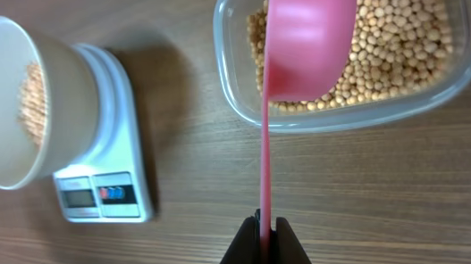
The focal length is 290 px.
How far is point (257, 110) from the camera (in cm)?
20.5
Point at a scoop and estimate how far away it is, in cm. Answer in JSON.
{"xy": [312, 2], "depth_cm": 11.1}
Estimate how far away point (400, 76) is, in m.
0.190
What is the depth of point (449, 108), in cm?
21.2
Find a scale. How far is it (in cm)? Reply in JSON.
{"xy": [102, 183], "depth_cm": 34.6}
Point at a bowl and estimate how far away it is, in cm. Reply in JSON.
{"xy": [21, 161], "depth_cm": 32.9}
